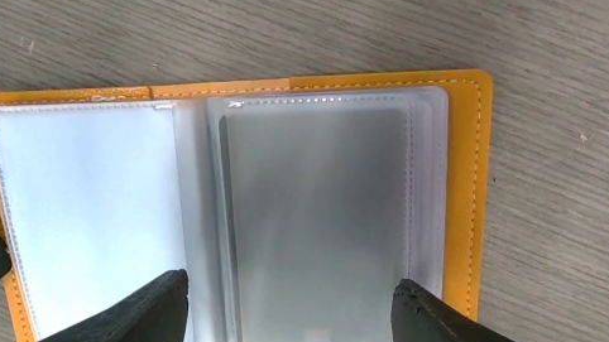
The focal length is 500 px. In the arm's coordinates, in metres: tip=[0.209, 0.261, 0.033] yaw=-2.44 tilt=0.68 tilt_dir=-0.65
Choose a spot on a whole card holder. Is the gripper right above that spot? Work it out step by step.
Whole card holder: pixel (301, 194)
Going straight down, the gripper lands at: (293, 278)
Error right in the image ≈ 0.003 m
Error up in the image ≈ 0.028 m
Image right, in the arm's axes = (cos(yaw), sin(yaw)) = (cos(-2.44), sin(-2.44)) = (-0.764, -0.645)
Image up, in the arm's axes = (-sin(yaw), cos(yaw)) = (0.645, -0.764)
Move = error right × image right + error up × image up = 0.003 × (-0.764, -0.645) + 0.028 × (0.645, -0.764) = (0.016, -0.023) m
New position = tip + move = (0.209, 0.261) + (0.016, -0.023) = (0.225, 0.238) m
Distance to move = √(0.016² + (-0.023)²) = 0.028 m
Lined up (within 0.02 m)? 0.028 ≥ 0.02, so no
